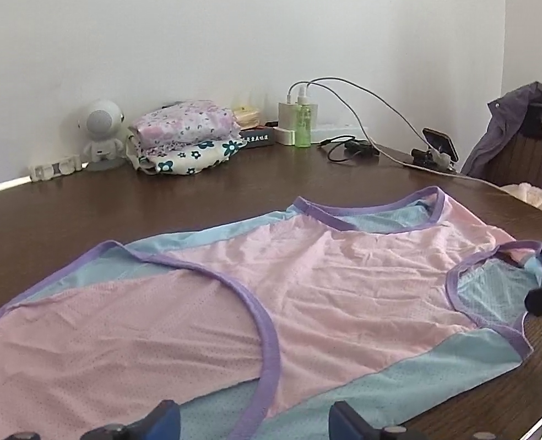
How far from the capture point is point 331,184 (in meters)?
0.601

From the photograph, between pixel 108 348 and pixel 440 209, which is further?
pixel 440 209

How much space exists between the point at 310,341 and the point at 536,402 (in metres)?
0.163

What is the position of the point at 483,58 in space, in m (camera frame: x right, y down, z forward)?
(0.716, -0.595, 1.203)

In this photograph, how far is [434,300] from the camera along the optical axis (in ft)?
1.025

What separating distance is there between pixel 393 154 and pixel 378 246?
467mm

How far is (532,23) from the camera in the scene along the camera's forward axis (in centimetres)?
109.9

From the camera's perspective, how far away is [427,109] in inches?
45.83

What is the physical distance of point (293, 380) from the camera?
229mm

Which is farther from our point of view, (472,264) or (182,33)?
(182,33)

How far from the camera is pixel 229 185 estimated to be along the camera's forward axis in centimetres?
58.9

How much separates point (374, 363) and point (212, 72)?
2.464 feet

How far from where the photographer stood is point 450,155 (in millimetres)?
751

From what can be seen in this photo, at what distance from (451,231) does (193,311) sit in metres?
0.307

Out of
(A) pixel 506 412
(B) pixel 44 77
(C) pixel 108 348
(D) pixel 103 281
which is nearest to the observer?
(A) pixel 506 412

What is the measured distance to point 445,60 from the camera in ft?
3.718

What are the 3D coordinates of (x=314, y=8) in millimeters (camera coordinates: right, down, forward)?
(106, -517, 891)

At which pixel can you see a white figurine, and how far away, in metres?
[102,132], 0.710 metres
